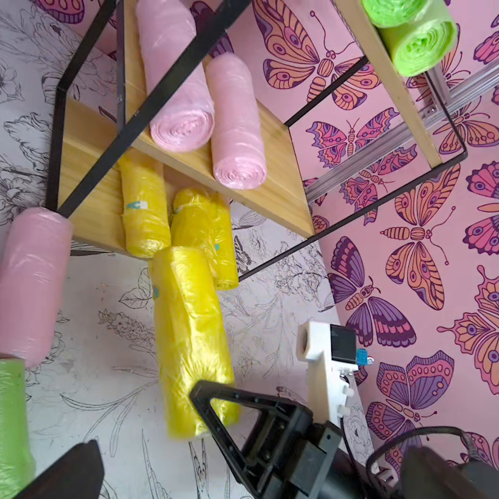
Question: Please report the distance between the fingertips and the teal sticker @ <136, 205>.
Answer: 36.9 cm.

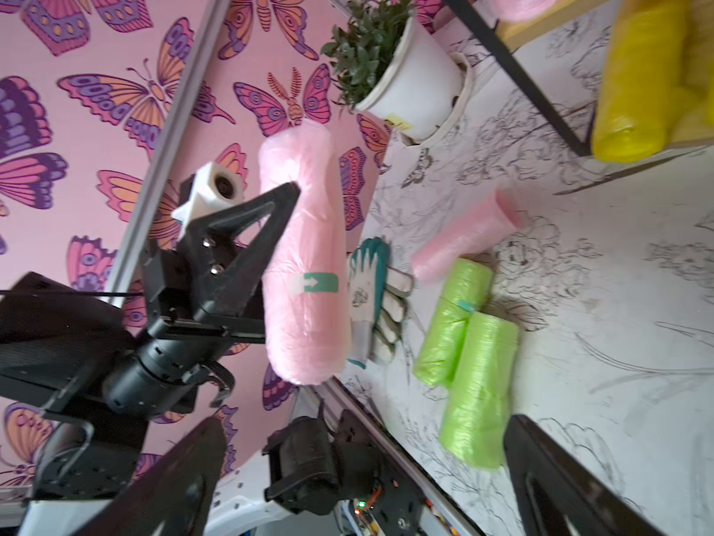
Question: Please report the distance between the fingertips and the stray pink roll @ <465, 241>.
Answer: 30.6 cm.

